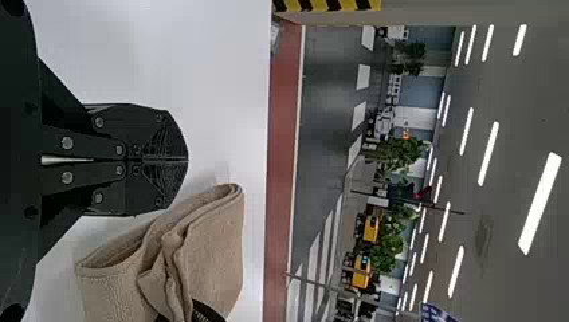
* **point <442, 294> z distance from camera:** 7.38 meters.
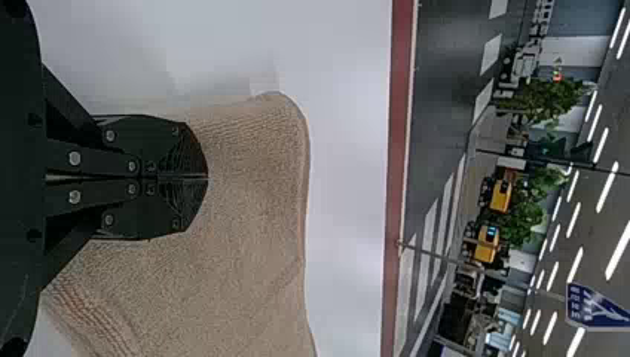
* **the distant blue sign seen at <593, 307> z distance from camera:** 2.62 meters.
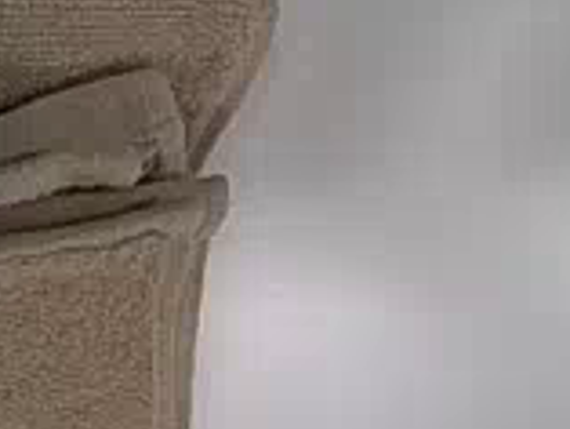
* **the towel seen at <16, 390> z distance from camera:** 0.24 meters.
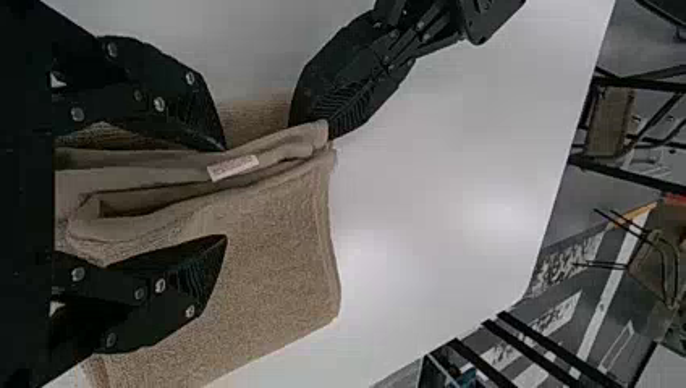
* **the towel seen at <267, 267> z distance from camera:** 0.29 meters.
